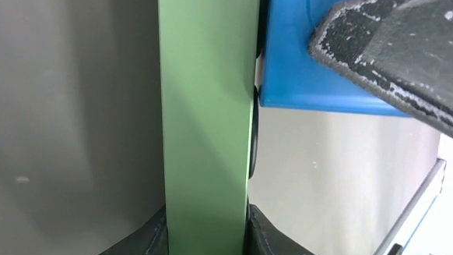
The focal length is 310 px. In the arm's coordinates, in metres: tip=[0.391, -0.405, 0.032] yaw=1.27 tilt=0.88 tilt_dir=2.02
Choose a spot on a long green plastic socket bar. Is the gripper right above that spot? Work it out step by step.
Long green plastic socket bar: pixel (208, 23)
Going straight down, the gripper lands at: (191, 202)
Offset right in the picture ≈ -0.027 m, ignoring height (the point only appears right of the landing spot because of the viewpoint)
Offset up in the picture ≈ 0.077 m
Picture right, in the arm's axes = (cos(yaw), sin(yaw)) = (cos(1.27), sin(1.27)) = (0.296, 0.955)
Picture up, in the arm's axes = (-sin(yaw), cos(yaw)) = (-0.955, 0.296)
Move = offset right · picture right + offset up · picture up = -0.027 · (0.296, 0.955) + 0.077 · (-0.955, 0.296) = (-0.082, -0.003) m
New position = tip + move = (0.391, -0.405) + (-0.082, -0.003) = (0.309, -0.408) m
Length of the move = √((-0.082)² + (-0.003)²) = 0.082 m
Lined up (within 0.02 m)? 0.082 ≥ 0.02, so no
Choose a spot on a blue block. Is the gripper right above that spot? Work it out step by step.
Blue block: pixel (296, 82)
Going straight down, the gripper lands at: (191, 202)
Offset right in the picture ≈ -0.015 m, ignoring height (the point only appears right of the landing spot because of the viewpoint)
Offset up in the picture ≈ 0.061 m
Picture right, in the arm's axes = (cos(yaw), sin(yaw)) = (cos(1.27), sin(1.27)) = (0.296, 0.955)
Picture up, in the arm's axes = (-sin(yaw), cos(yaw)) = (-0.955, 0.296)
Move = offset right · picture right + offset up · picture up = -0.015 · (0.296, 0.955) + 0.061 · (-0.955, 0.296) = (-0.063, 0.004) m
New position = tip + move = (0.391, -0.405) + (-0.063, 0.004) = (0.328, -0.401) m
Length of the move = √((-0.063)² + 0.004²) = 0.063 m
Lined up (within 0.02 m)? 0.063 ≥ 0.02, so no
